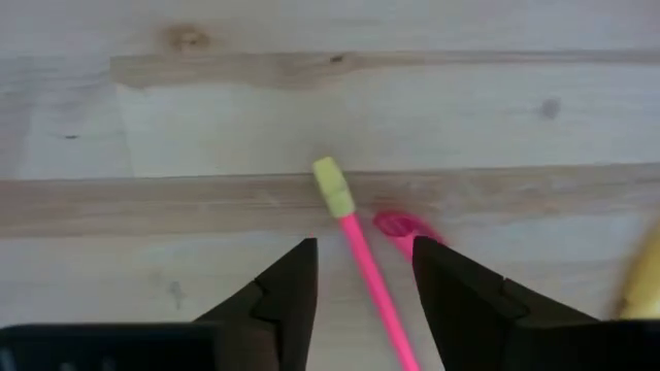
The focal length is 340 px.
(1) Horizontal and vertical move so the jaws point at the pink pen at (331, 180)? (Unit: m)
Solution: 0.011 m left, 0.012 m up
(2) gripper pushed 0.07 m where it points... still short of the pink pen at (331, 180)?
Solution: no
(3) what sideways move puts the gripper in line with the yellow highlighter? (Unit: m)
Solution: 0.136 m right
